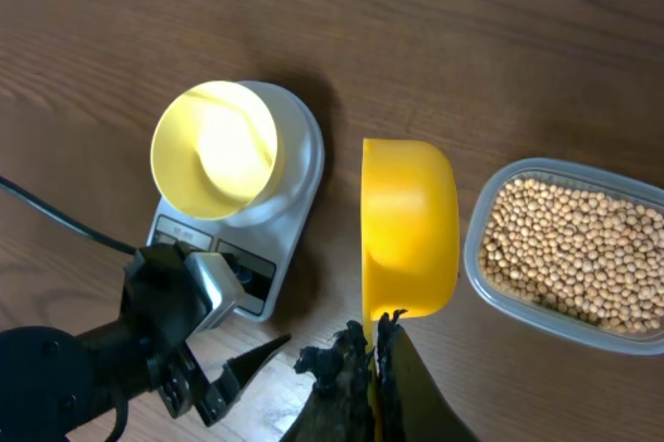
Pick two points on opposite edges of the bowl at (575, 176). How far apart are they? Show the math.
True size ~ 12.3 cm
Opposite edges: (564, 337), (618, 175)
Size in the image = sqrt((618 - 564)**2 + (337 - 175)**2) = 171 px
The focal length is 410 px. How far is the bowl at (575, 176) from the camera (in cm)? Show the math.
Distance = focal length * true size / size in the image = 410 * 12.3 / 171 = 29.5 cm
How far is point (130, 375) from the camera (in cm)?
26.8
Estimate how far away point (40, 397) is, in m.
0.188
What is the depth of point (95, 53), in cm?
48.3
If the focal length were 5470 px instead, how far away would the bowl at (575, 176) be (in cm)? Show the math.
Distance = focal length * true size / size in the image = 5470 * 12.3 / 171 = 393.5 cm
